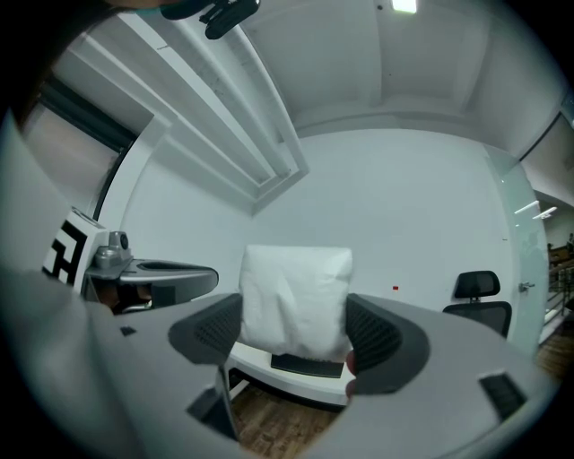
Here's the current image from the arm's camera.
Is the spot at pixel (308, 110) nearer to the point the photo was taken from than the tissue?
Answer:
no
